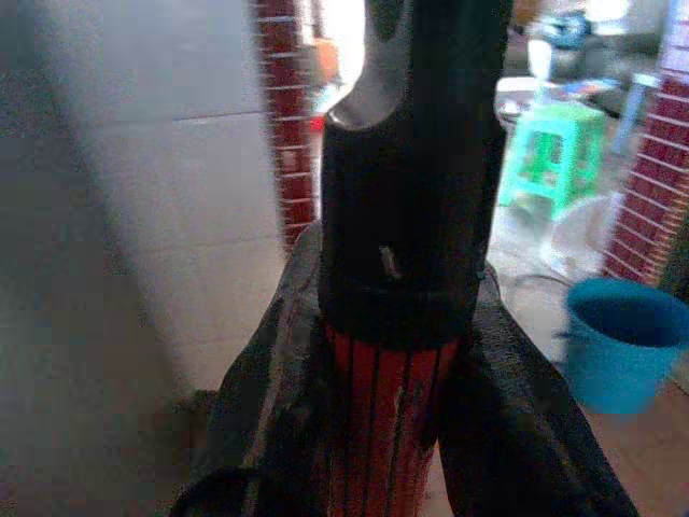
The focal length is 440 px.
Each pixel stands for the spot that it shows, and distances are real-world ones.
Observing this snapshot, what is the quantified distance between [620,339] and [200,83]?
102.1 centimetres

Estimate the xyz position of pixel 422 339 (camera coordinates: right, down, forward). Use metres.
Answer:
(0.010, 0.011, 0.060)

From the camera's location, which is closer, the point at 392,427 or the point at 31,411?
the point at 392,427

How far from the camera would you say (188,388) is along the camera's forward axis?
2.962ft

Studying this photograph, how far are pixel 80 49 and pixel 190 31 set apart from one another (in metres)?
0.146

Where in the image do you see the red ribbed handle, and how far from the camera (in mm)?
(388, 432), 69 mm

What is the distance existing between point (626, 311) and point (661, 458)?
0.299m

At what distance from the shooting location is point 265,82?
0.641 m

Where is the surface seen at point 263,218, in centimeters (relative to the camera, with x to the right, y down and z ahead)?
(-14.6, -6.8, 75.2)

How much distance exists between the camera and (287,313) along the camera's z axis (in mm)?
67

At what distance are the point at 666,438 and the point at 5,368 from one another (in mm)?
1099

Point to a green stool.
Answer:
[554,156]

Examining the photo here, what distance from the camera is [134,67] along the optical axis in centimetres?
60.4

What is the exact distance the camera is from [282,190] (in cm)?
72.9

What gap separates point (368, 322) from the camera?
0.059 meters

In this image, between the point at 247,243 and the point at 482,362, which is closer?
the point at 482,362

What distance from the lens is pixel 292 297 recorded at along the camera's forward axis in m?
0.069

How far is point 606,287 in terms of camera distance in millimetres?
980

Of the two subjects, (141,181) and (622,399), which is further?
(622,399)
